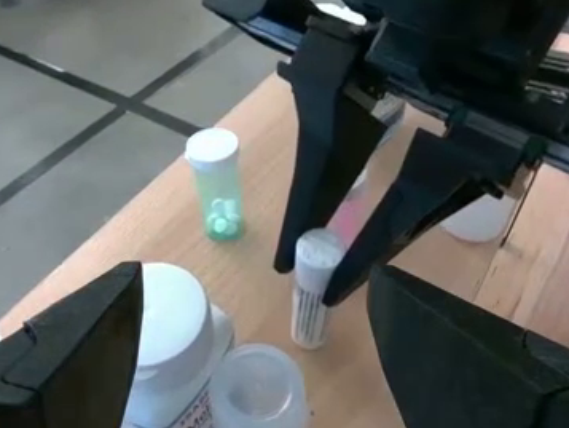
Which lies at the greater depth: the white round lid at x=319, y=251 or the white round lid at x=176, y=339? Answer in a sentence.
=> The white round lid at x=319, y=251 is farther.
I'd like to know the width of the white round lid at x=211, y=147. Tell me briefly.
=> About 26 millimetres, judging by the image.
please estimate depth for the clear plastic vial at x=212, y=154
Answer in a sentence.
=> The depth is 256 millimetres.
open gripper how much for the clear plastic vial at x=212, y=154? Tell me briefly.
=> roughly 22 millimetres
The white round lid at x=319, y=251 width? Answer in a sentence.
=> It measures about 16 millimetres.
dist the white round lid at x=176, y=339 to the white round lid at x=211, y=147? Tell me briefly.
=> Looks like 122 millimetres.
